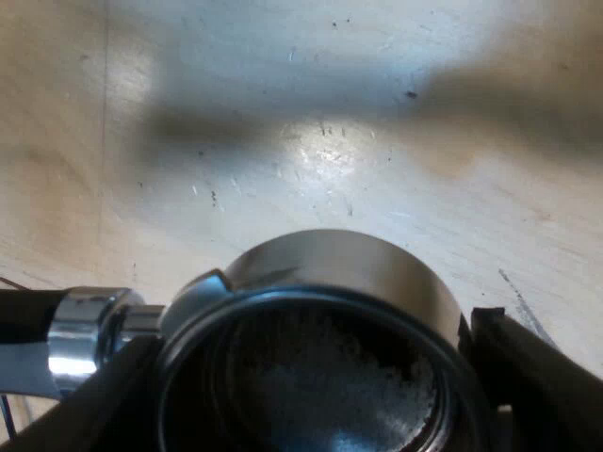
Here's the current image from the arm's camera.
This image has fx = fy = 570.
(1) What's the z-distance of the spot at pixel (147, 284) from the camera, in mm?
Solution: Roughly 318 mm from the viewpoint.
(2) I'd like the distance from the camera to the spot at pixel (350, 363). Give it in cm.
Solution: Its depth is about 11.7 cm.
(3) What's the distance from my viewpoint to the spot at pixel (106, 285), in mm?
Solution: Roughly 327 mm.
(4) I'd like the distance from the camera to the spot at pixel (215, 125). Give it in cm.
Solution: That's 27.2 cm.
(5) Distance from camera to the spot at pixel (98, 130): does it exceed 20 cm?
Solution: Yes
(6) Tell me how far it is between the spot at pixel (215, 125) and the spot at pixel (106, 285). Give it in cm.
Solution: Just about 12.0 cm.
